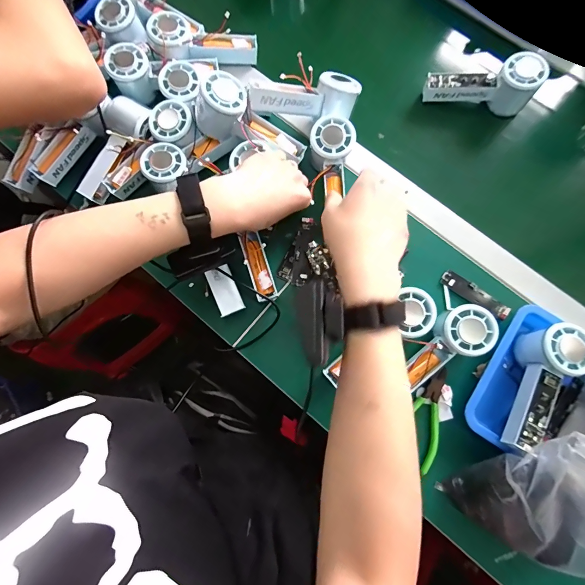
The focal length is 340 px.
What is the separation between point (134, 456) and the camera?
0.316 metres

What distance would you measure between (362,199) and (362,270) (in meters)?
0.074

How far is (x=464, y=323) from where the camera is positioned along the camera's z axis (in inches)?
15.14

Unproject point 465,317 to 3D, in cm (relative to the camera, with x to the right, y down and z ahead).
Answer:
(19.8, 2.8, 38.5)

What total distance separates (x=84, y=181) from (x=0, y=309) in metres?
0.256

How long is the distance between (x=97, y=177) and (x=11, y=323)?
25.4 cm

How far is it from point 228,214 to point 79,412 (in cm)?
21.8

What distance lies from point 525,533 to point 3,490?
46.0 centimetres

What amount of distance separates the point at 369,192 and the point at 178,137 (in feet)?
0.916

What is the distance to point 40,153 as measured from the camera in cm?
46.5

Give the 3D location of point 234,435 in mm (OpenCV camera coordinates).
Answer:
(-76, 187, 441)

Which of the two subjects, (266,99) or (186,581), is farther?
(266,99)

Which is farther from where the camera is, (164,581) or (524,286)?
(524,286)

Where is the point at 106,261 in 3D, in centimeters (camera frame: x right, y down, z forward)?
(-17.0, -2.8, 30.8)

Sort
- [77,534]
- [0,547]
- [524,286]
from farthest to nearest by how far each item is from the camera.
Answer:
[524,286]
[77,534]
[0,547]

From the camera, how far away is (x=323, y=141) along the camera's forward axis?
1.427 feet

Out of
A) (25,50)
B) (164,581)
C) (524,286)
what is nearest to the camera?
(164,581)

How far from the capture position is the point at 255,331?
44.0 cm

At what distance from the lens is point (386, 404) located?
10.50 inches

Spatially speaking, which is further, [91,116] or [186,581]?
[91,116]

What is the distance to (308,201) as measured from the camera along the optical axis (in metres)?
0.391

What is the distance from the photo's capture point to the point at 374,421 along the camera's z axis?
0.262m

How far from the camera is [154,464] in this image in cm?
32.9
